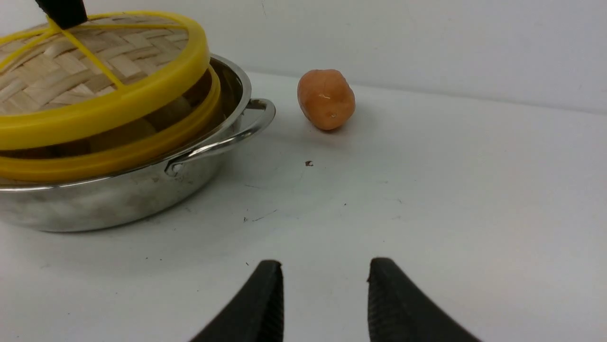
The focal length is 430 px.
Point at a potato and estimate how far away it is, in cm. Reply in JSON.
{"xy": [325, 94], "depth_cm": 40.9}
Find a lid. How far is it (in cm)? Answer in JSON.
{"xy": [91, 74], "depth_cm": 29.9}
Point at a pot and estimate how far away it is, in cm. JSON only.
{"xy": [102, 202], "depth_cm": 29.5}
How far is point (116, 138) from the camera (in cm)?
28.3
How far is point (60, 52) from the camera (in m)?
0.322
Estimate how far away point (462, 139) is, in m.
0.435
